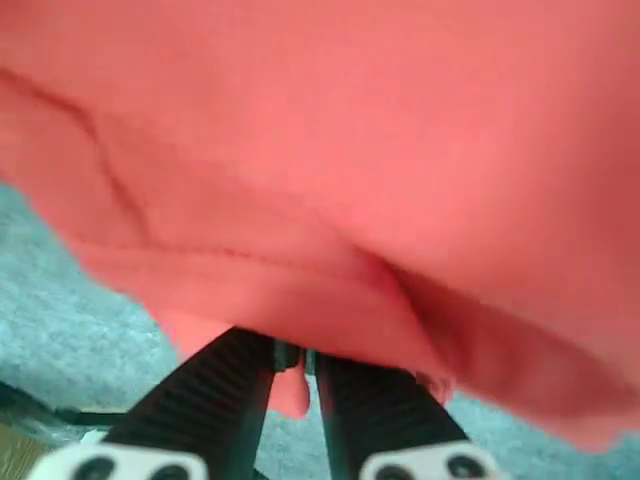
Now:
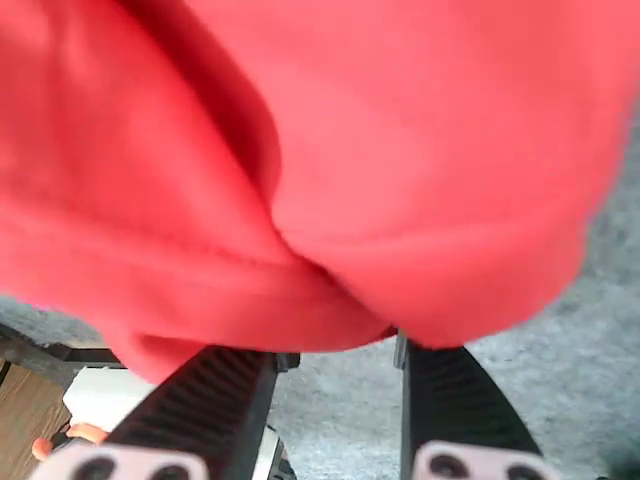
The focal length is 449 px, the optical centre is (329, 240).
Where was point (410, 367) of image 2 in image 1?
on the gripper
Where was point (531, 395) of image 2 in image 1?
[513, 461]
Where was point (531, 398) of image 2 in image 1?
[512, 463]
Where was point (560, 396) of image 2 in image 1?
[534, 461]
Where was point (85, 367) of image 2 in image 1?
[94, 432]
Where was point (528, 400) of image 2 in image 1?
[510, 464]
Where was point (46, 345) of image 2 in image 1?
[55, 410]
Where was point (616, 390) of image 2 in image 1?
[576, 457]
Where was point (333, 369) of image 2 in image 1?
hidden
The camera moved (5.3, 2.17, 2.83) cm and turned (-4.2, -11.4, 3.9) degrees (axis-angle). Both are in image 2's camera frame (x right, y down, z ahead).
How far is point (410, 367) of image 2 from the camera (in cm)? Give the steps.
In image 1: it moves with the camera, so can't triangulate
Depth ≈ 10.3 cm
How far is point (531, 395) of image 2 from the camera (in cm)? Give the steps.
In image 1: (513, 461)
Lens distortion: small
With the camera's turn undone = (513, 461) rotated by (4.2, 11.4, -3.9) degrees = (635, 427)
Disparity in x = 635 − 531 = 104 px
Pixels from centre = 635 − 329 = 306 px
Depth = (focal length × move right − pixels from centre × move ahead) / disparity = (449 × 5.3 − 306 × 2.83) / 104 = (2379.7 − 865.98) / 104 = 1513.72 / 104 = 14.6 cm
